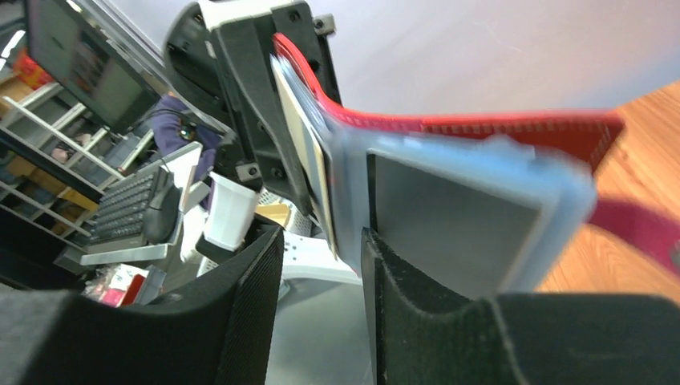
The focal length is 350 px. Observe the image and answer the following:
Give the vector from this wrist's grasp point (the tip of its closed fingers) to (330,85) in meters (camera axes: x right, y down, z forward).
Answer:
(0.002, -0.086, 0.068)

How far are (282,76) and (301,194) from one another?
59 mm

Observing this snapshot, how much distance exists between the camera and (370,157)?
0.367 feet

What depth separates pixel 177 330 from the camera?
52mm

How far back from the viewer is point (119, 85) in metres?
0.523

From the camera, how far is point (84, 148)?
142.61 inches

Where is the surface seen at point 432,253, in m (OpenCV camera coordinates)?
(0.036, 0.024, 0.131)

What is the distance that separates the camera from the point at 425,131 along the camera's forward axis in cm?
10.2

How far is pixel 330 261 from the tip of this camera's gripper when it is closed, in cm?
35.7

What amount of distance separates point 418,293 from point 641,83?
753 millimetres

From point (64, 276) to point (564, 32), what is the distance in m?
4.763

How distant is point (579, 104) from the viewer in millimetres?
625

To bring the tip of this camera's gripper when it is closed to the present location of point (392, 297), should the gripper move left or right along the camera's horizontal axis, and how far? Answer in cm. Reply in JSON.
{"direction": "right", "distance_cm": 1.8}

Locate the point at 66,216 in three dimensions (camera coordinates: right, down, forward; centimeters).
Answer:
(-313.9, 30.7, 395.9)

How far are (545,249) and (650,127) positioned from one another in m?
0.612

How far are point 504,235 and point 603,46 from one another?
0.642m

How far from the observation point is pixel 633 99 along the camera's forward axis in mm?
611

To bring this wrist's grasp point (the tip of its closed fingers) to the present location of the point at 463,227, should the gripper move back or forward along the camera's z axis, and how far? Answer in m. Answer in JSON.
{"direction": "back", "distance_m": 0.034}

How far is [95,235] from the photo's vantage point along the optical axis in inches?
28.94

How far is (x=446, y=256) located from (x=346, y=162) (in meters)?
0.051

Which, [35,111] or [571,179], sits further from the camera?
[35,111]

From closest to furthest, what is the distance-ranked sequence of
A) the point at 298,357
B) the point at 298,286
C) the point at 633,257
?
the point at 633,257, the point at 298,357, the point at 298,286

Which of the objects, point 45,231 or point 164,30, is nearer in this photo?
point 164,30

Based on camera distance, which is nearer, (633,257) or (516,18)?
(633,257)

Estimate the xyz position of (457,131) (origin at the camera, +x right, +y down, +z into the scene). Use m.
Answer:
(0.035, -0.017, 0.101)

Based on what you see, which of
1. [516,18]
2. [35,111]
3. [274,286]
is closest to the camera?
[274,286]

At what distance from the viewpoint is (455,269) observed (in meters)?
0.130
